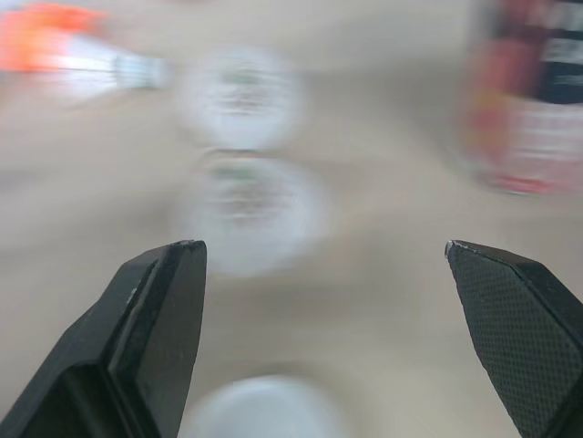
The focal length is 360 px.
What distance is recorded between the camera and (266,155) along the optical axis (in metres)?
0.193

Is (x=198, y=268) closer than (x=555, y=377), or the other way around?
(x=555, y=377)

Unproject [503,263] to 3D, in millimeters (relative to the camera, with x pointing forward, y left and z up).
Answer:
(75, -44, -9)

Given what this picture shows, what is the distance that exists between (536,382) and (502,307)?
0.050ft

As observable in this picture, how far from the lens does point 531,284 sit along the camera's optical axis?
0.068m

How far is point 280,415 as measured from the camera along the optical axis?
0.409 ft

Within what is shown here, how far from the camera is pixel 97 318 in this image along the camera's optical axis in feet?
0.198

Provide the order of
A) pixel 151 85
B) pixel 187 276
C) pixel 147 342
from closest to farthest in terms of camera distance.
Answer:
pixel 147 342 < pixel 187 276 < pixel 151 85

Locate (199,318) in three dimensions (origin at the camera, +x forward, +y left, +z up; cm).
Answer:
(8.9, 2.4, -2.5)

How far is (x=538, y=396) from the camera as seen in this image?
6.5 cm

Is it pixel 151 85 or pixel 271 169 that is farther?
pixel 151 85

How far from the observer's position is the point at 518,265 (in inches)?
2.85

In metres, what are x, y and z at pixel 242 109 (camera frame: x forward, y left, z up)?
(0.214, 0.030, 0.066)

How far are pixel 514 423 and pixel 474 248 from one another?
0.038 metres

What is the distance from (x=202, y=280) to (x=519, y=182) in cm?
14.0

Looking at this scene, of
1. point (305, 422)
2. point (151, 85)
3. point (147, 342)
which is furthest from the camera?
point (151, 85)

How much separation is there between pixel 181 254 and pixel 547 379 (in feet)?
0.244

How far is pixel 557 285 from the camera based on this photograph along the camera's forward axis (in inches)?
2.67

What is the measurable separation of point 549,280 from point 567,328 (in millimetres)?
12

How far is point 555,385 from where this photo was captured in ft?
0.201

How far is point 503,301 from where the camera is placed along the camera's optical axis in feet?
0.245

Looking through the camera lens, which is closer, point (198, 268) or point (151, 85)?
point (198, 268)
